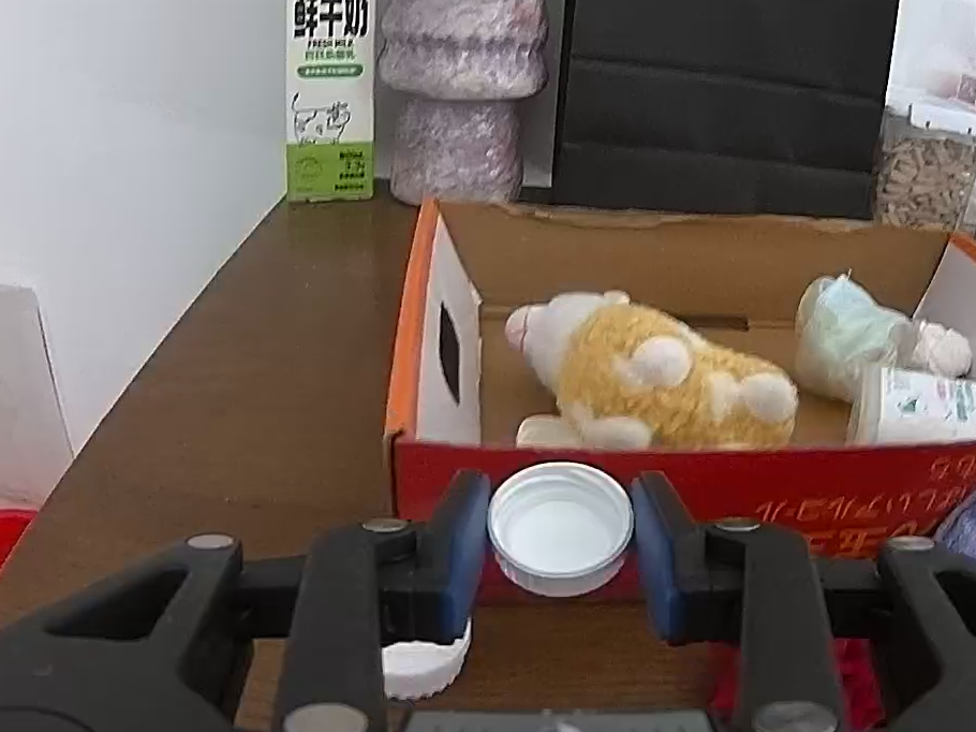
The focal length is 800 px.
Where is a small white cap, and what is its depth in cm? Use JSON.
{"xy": [417, 667], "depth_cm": 22.4}
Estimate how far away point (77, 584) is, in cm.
24.6
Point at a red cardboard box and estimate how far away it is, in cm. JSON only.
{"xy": [727, 275], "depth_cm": 47.6}
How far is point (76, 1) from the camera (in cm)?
65.5
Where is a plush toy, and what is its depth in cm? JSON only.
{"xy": [632, 377], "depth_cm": 30.6}
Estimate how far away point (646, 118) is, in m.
0.614
